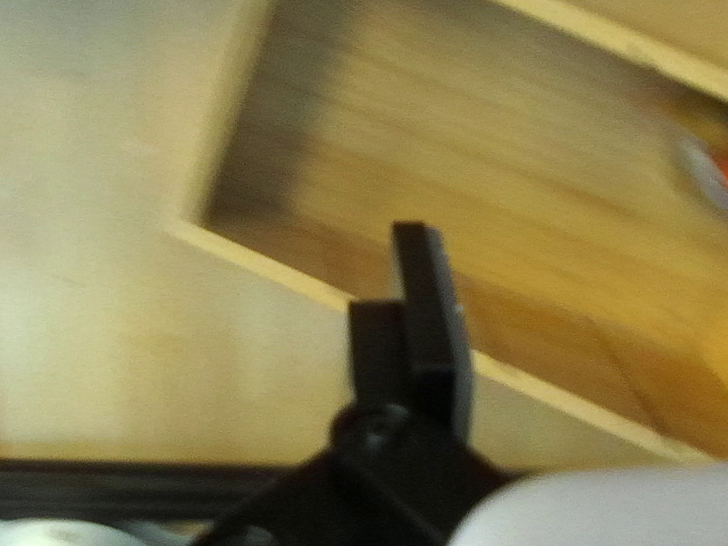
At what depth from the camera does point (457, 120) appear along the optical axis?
37.7cm

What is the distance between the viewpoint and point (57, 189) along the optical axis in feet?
1.258

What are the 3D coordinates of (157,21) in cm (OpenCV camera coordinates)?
(-8.0, -9.8, 35.7)

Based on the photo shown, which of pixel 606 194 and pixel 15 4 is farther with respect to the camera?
pixel 606 194

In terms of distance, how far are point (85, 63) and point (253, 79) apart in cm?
6.7

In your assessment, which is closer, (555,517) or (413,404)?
(555,517)

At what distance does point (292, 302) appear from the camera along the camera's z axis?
1.365 feet

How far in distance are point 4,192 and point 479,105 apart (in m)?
0.198

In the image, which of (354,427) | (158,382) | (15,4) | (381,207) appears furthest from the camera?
(158,382)

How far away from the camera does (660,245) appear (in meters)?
0.411

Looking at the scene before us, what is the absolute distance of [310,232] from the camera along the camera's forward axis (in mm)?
375

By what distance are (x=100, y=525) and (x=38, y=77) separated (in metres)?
0.211

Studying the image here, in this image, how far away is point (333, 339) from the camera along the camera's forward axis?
0.426 metres

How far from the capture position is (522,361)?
349mm

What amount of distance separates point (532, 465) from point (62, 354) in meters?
0.230

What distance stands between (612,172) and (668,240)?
4.2 centimetres

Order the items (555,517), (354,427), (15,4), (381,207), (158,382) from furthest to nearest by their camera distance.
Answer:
(158,382), (381,207), (15,4), (354,427), (555,517)

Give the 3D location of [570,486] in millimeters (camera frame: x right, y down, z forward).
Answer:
(20, 21, 95)

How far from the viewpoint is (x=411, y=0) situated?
354mm

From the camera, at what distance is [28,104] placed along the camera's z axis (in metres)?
0.367

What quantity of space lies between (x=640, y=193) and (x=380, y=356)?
0.290 m

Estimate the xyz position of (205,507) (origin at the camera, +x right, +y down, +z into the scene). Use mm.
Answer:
(-75, 109, 440)

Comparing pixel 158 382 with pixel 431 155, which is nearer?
pixel 431 155
